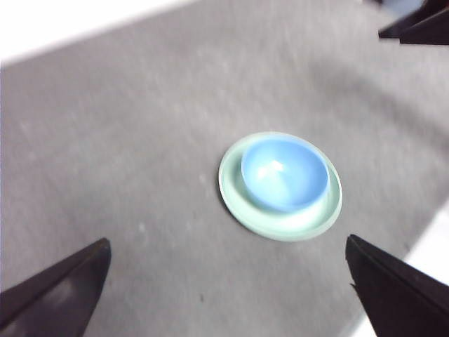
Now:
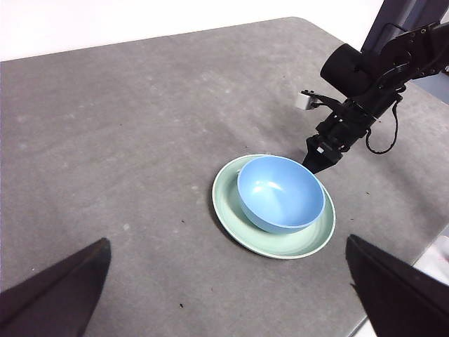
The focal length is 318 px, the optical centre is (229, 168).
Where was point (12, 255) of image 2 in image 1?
[41, 267]
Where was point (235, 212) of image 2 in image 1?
[243, 199]
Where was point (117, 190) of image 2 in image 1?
[128, 190]
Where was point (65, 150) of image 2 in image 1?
[72, 155]
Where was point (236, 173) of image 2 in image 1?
[242, 158]
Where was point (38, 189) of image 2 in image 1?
[53, 198]
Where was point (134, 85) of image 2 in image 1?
[129, 72]
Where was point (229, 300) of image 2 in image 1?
[245, 288]
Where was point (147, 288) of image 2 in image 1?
[169, 284]
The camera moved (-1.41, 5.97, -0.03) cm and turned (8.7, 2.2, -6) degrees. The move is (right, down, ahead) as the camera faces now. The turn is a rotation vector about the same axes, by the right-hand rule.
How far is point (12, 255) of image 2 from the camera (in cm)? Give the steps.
Same point in image 1: (41, 267)
Lens distortion: small
Corrected for the turn = (41, 267) rotated by (-8.7, -2.2, 6) degrees = (0, 303)
Parallax in y = 303 − 255 = 48 px
Pixels from centre = 303 − 168 = 135 px
Depth = (focal length × move down − pixels from centre × move ahead) / parallax = (318 × 5.97 − 135 × (-0.03)) / 48 = (1898.46 − (-4.05)) / 48 = 1902.51 / 48 = 39.6 cm
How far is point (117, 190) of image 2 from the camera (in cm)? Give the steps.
Same point in image 1: (128, 190)
Lens distortion: small
Corrected for the turn = (128, 190) rotated by (-8.7, -2.2, 6) degrees = (108, 228)
Parallax in y = 228 − 190 = 38 px
Pixels from centre = 228 − 168 = 60 px
Depth = (focal length × move down − pixels from centre × move ahead) / parallax = (318 × 5.97 − 60 × (-0.03)) / 38 = (1898.46 − (-1.8)) / 38 = 1900.26 / 38 = 50.0 cm
